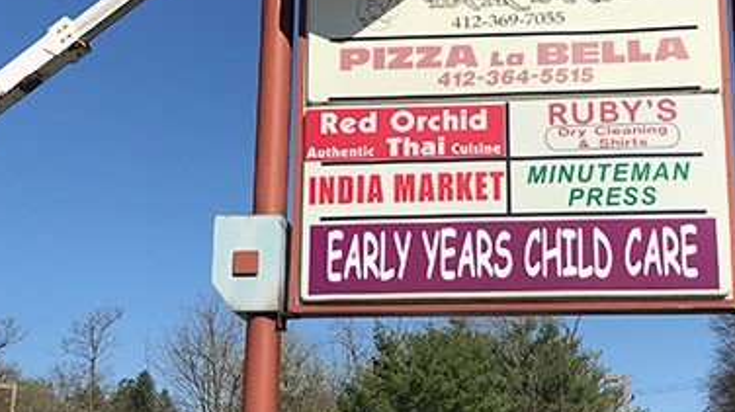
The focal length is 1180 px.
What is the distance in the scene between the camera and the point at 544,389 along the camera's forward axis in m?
50.1

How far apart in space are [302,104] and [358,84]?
0.40m

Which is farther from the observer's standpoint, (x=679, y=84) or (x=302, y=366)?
(x=302, y=366)

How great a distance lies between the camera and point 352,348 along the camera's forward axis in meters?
53.7

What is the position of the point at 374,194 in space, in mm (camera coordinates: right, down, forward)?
(46, -76, 7433)

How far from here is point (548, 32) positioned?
24.4 feet

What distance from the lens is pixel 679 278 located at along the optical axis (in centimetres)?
687

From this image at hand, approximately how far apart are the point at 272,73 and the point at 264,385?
203 cm

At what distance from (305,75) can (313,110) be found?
10.4 inches

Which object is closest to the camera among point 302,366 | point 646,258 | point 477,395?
point 646,258

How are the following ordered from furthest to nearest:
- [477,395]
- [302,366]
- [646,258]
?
[302,366]
[477,395]
[646,258]

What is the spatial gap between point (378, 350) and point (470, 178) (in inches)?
1328

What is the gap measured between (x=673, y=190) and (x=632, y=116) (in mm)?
538

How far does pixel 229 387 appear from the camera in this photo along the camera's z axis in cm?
5198

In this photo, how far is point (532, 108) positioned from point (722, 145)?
1.18m

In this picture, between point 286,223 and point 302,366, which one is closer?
point 286,223

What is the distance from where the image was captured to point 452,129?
742cm

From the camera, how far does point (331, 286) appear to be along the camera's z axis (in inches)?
290

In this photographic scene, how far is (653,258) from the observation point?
273 inches

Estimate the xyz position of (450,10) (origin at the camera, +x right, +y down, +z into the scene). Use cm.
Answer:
(54, -127, 761)

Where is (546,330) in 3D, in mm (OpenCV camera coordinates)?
(7758, 5411, 50710)

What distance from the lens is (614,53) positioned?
733 centimetres
